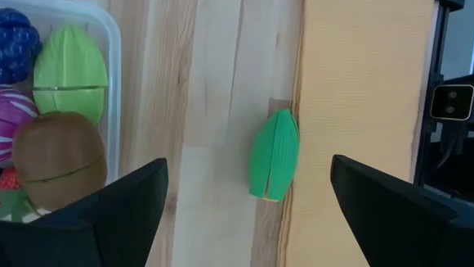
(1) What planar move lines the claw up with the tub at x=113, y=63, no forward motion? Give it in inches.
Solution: Left by 3.5 in and up by 1.2 in
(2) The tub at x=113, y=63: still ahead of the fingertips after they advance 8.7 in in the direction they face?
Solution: Nope
